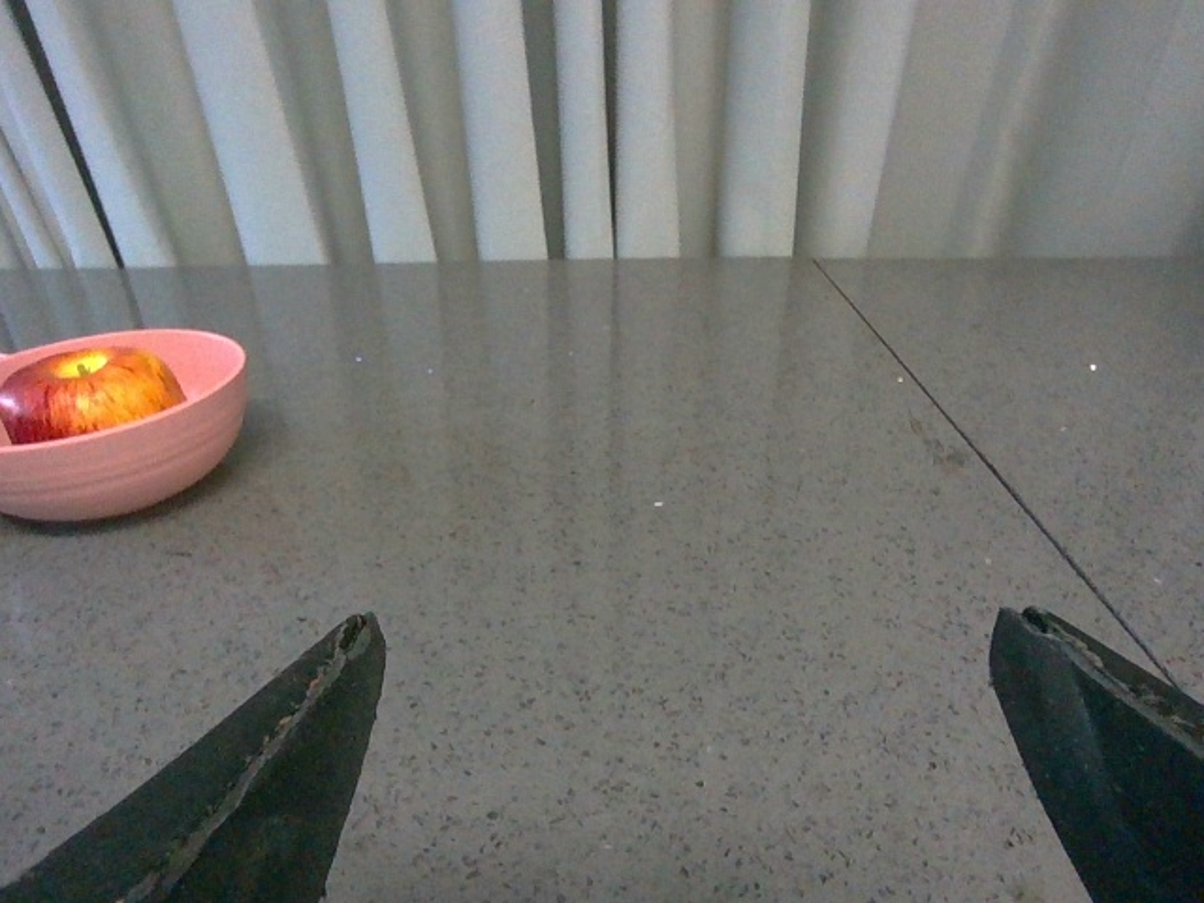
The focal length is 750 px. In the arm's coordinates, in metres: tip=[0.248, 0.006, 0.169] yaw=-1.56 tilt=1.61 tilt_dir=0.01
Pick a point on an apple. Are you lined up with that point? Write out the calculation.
Apple: pixel (72, 394)
Spot straight below the gripper: below the picture
Offset right in the picture ~ -0.240 m
Offset up in the picture ~ 0.217 m
Picture right, in the arm's axes = (cos(yaw), sin(yaw)) = (cos(-1.56), sin(-1.56)) = (0.011, -1.000)
Picture up, in the arm's axes = (-sin(yaw), cos(yaw)) = (1.000, 0.011)
Move = offset right * picture right + offset up * picture up = -0.240 * (0.011, -1.000) + 0.217 * (1.000, 0.011) = (0.214, 0.242) m
Goal = tip + move = (0.248, 0.006) + (0.214, 0.242) = (0.462, 0.248) m
Length of the move = sqrt(0.214**2 + 0.242**2) = 0.323 m
Lined up (within 0.02 m)? 0.323 >= 0.02, so no
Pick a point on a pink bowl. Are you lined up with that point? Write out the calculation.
Pink bowl: pixel (123, 469)
Spot straight below the gripper: below the picture
Offset right in the picture ~ -0.208 m
Offset up in the picture ~ 0.189 m
Picture right, in the arm's axes = (cos(yaw), sin(yaw)) = (cos(-1.56), sin(-1.56)) = (0.011, -1.000)
Picture up, in the arm's axes = (-sin(yaw), cos(yaw)) = (1.000, 0.011)
Move = offset right * picture right + offset up * picture up = -0.208 * (0.011, -1.000) + 0.189 * (1.000, 0.011) = (0.187, 0.210) m
Goal = tip + move = (0.248, 0.006) + (0.187, 0.210) = (0.435, 0.216) m
Length of the move = sqrt(0.187**2 + 0.210**2) = 0.281 m
Lined up (within 0.02 m)? 0.281 >= 0.02, so no
